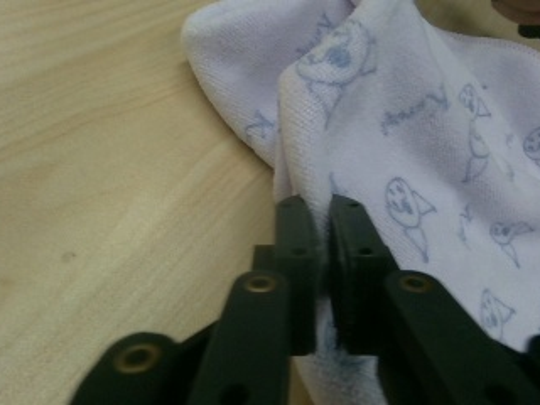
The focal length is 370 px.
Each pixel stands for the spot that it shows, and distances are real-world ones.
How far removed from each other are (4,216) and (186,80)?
84 millimetres

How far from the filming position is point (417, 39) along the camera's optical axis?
164 mm

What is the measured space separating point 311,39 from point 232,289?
12.9 cm

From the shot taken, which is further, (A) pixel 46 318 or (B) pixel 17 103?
(B) pixel 17 103

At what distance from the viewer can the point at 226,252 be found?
0.122m

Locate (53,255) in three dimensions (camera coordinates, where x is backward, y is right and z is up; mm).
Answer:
(-103, -60, -15)

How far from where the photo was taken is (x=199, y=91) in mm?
153

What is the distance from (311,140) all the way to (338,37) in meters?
0.052

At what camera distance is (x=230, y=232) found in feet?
0.415

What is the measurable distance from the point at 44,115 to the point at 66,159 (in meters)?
0.018

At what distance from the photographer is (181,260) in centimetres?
11.5

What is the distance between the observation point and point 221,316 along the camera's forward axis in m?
0.062

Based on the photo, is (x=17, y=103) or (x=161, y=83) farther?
(x=161, y=83)

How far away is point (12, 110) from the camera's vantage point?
0.393 ft

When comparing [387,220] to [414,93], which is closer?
[387,220]

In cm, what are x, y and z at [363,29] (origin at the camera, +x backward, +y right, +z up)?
(-14.2, 3.7, 6.8)

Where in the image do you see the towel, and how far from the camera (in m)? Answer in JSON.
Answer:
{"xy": [446, 152], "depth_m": 0.160}

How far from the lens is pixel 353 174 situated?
131mm
